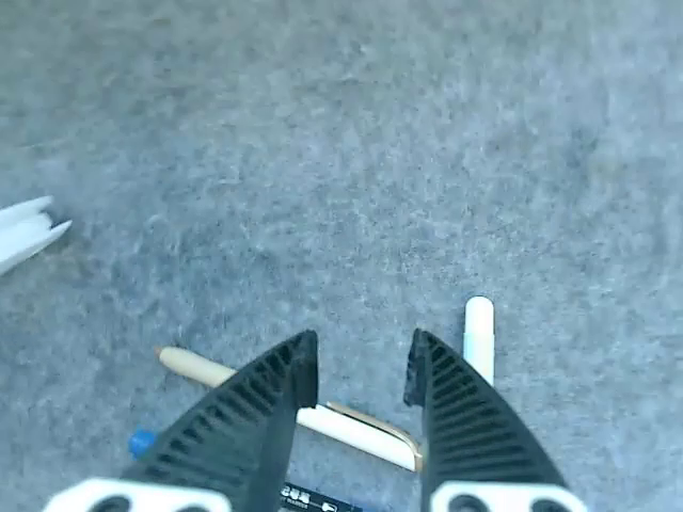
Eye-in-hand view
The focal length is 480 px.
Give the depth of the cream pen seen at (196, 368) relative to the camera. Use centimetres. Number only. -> 22.4
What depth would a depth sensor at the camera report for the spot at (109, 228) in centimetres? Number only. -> 24.3
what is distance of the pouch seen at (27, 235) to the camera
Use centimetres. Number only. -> 23.7
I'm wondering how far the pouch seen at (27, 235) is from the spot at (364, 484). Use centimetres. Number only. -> 20.1
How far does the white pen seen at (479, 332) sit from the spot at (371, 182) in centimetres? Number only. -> 8.0
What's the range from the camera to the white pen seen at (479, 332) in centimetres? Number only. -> 19.5
